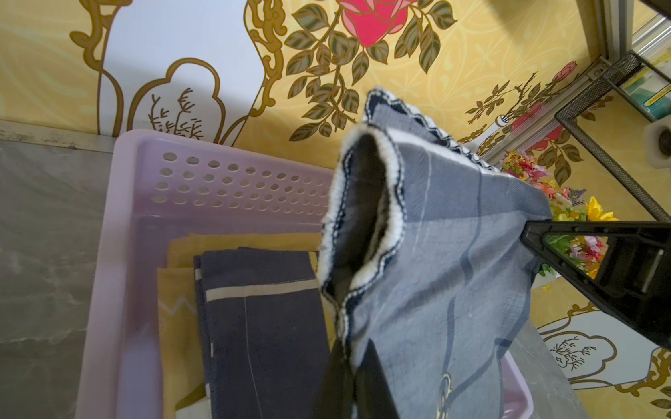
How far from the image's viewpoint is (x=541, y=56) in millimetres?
424

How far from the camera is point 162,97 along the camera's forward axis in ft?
0.863

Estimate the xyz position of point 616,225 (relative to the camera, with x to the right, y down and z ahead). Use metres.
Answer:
(0.197, 0.011, 0.178)

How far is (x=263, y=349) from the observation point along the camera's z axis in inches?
7.86

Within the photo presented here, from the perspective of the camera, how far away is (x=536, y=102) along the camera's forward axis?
1.790ft

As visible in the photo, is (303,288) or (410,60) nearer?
(303,288)

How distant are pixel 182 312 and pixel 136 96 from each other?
0.633 feet

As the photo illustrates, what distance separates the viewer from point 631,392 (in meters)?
0.494

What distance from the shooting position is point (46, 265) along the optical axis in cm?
18.6

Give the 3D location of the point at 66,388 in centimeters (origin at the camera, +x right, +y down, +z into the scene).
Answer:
(-15.3, 9.5, 16.3)

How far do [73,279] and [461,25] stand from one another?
0.438 metres

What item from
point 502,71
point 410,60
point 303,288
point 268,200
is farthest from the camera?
point 502,71

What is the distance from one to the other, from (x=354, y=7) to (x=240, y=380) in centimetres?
31.1

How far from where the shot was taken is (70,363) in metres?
0.169

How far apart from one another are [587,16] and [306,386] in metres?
0.603

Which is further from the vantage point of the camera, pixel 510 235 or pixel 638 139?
pixel 638 139

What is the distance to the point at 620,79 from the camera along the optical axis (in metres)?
0.433

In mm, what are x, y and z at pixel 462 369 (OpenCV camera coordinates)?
(83, 96, 172)

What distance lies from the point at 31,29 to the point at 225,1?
0.429 feet

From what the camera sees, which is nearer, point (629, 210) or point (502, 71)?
point (502, 71)

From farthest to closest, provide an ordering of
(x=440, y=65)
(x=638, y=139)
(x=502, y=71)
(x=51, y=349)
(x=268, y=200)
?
(x=638, y=139)
(x=502, y=71)
(x=440, y=65)
(x=268, y=200)
(x=51, y=349)

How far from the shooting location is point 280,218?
0.303 m

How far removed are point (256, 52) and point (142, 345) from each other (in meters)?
0.244
